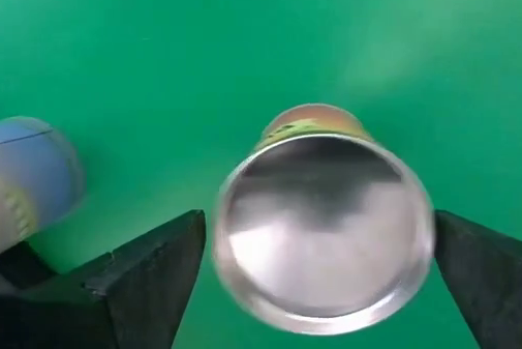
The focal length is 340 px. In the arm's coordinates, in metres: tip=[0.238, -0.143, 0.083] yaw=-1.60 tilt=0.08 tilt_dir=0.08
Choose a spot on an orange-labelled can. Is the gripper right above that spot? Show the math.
Orange-labelled can: at (323, 234)
Going straight down, the gripper lands at: (319, 224)
Offset right in the picture ≈ 0.001 m
Offset up in the picture ≈ 0.000 m
Picture right, in the arm's axes = (cos(yaw), sin(yaw)) = (cos(-1.60), sin(-1.60)) = (-0.029, -1.000)
Picture up, in the arm's axes = (-sin(yaw), cos(yaw)) = (1.000, -0.029)
Move = offset right * picture right + offset up * picture up = 0.001 * (-0.029, -1.000) + 0.000 * (1.000, -0.029) = (0.000, -0.001) m
Goal = tip + move = (0.238, -0.143) + (0.000, -0.001) = (0.238, -0.144) m
Length of the move = sqrt(0.000^2 + (-0.001)^2) = 0.001 m
Lined up (within 0.02 m)? 0.001 < 0.02, so yes
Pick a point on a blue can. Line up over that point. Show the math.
Blue can: at (6, 200)
Going straight down, the gripper lands at: (319, 224)
Offset right in the picture ≈ -0.148 m
Offset up in the picture ≈ -0.011 m (measured parallel to the ground, though from here the point appears above the landing spot)
Picture right, in the arm's axes = (cos(yaw), sin(yaw)) = (cos(-1.60), sin(-1.60)) = (-0.029, -1.000)
Picture up, in the arm's axes = (-sin(yaw), cos(yaw)) = (1.000, -0.029)
Move = offset right * picture right + offset up * picture up = -0.148 * (-0.029, -1.000) + (-0.011) * (1.000, -0.029) = (-0.007, 0.148) m
Goal = tip + move = (0.238, -0.143) + (-0.007, 0.148) = (0.231, 0.005) m
Length of the move = sqrt((-0.007)^2 + 0.148^2) = 0.148 m
Lined up to begin with (within 0.02 m)? 0.148 >= 0.02, so no
